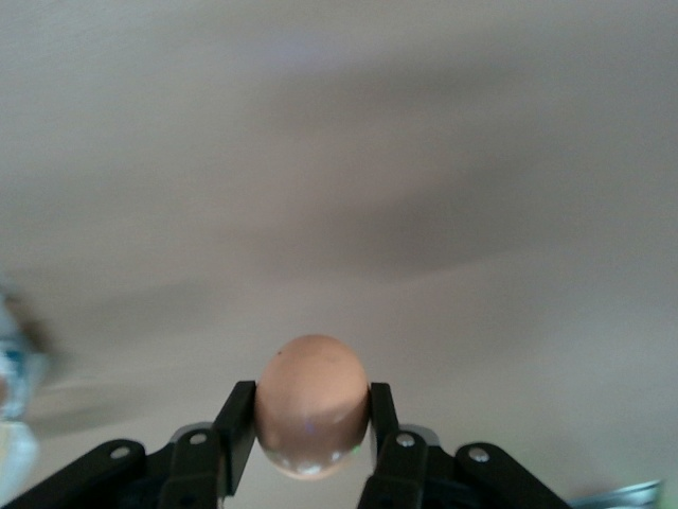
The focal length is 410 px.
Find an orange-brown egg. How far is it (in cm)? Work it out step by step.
Position in the image: (313, 403)
Edge pixels: (309, 479), (313, 335)
Span in pixels = √((313 - 309)² + (479 - 335)²) = 144 px
Physical span ≈ 5.0 cm
Distance from the camera = focal length · physical span / span in pixels = 410 · 5.0 / 144 = 14.2 cm
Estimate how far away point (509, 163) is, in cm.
27.5
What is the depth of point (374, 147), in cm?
26.0
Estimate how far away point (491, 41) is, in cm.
23.9
